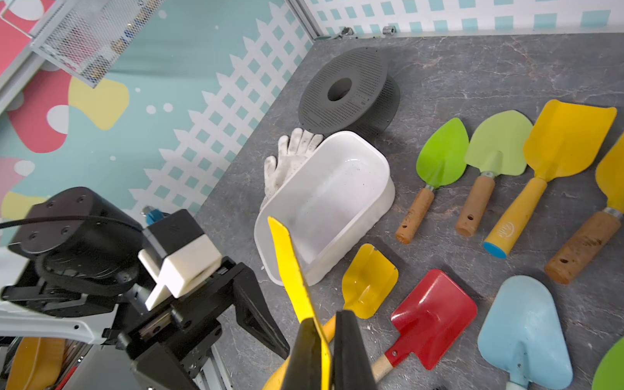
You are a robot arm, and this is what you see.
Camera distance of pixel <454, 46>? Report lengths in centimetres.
47.1

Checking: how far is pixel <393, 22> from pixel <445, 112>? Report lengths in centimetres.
30.8

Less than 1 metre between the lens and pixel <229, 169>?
Yes.

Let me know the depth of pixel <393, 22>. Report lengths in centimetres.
60.0

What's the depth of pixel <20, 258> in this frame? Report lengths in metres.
0.284

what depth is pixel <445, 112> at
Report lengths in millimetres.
424

